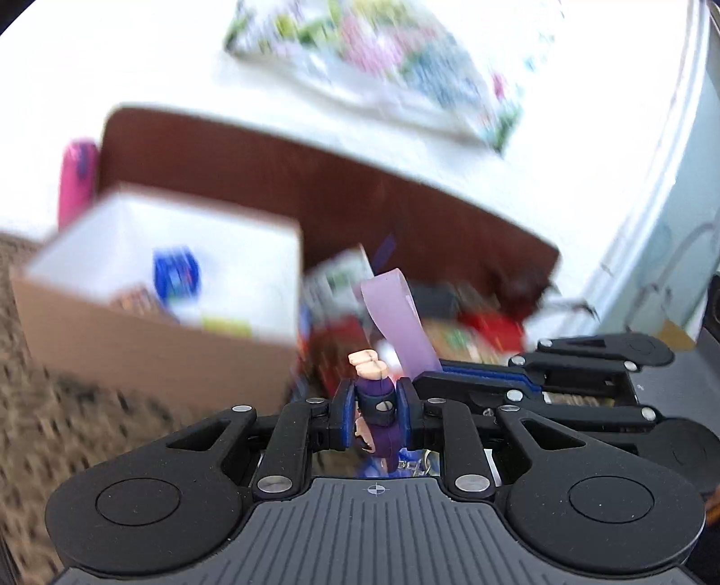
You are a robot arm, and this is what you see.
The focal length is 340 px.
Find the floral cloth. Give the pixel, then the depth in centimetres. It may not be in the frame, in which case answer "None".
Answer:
<373, 59>, 36 cm
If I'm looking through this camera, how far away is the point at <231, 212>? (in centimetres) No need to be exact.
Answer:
approximately 45 cm
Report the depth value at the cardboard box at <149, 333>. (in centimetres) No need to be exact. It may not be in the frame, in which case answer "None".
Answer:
approximately 23 cm
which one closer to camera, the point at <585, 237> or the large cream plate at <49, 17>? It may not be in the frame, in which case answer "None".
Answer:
None
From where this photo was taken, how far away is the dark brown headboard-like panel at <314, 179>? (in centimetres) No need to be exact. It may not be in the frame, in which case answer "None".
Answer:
approximately 46 cm
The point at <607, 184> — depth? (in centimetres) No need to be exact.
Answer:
approximately 60 cm
